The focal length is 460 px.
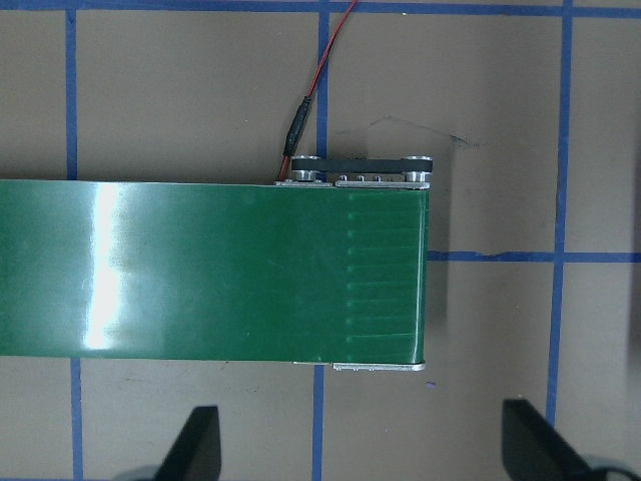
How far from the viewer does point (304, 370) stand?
1.530ft

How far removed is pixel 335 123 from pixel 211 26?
149 mm

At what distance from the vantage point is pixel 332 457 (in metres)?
0.473

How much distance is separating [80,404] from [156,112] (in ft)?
0.987

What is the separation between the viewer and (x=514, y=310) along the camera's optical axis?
46.5 centimetres

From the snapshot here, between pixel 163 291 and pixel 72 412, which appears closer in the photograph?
pixel 163 291

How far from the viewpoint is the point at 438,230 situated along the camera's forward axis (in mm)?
458

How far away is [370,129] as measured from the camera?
45.0cm

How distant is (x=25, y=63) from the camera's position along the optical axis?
0.441 m

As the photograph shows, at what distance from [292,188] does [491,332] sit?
0.818 feet

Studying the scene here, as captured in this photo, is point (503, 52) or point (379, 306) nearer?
point (379, 306)

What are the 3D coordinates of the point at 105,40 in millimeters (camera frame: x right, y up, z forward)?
(-209, 190, 440)

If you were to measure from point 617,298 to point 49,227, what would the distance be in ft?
1.765

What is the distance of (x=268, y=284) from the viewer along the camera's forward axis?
0.397 m

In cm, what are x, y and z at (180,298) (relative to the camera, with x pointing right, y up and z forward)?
(-12.3, -5.0, 39.7)

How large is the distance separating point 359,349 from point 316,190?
0.460 ft

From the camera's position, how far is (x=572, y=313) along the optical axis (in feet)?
1.530

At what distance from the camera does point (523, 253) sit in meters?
0.461

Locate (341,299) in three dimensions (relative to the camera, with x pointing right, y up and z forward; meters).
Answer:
(0.014, -0.051, 0.397)

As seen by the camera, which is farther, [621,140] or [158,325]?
[621,140]

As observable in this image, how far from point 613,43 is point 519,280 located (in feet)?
0.809
